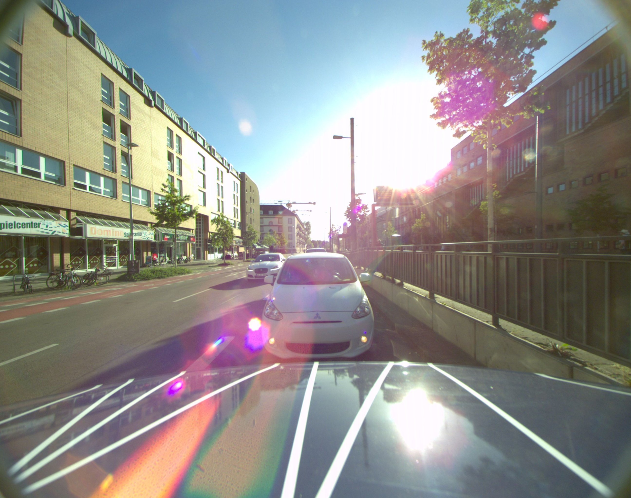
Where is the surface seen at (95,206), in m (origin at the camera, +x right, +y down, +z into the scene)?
(-17.37, -3.53, 17.37)

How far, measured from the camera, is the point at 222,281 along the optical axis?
12.7m

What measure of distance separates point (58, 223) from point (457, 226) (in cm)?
5295

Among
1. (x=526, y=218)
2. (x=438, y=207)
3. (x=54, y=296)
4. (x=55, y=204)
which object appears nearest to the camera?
(x=54, y=296)

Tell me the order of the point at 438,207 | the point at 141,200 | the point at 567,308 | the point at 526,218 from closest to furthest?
the point at 567,308
the point at 141,200
the point at 526,218
the point at 438,207

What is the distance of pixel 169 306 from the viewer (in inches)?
285

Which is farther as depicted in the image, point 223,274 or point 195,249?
point 195,249

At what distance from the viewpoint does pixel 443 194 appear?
47.6m

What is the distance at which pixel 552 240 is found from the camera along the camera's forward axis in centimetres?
2552

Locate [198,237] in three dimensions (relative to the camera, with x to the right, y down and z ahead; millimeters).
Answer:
(-18395, -2183, 34468)

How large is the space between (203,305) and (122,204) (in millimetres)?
19399

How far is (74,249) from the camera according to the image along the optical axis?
1672cm

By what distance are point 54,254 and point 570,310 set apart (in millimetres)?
24122

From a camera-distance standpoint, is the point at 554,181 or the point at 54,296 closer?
the point at 54,296

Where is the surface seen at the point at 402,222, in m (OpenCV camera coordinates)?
(27.51, -9.28, 71.30)

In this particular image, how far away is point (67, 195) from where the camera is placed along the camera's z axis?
15.4m

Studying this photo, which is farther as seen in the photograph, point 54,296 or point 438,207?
point 438,207

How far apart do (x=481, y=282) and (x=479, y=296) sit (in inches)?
6.9

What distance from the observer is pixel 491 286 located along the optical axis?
8.38ft

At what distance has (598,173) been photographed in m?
21.3

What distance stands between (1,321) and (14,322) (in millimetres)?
531

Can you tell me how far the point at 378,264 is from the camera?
728cm

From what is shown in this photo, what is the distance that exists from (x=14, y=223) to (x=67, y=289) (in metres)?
5.56
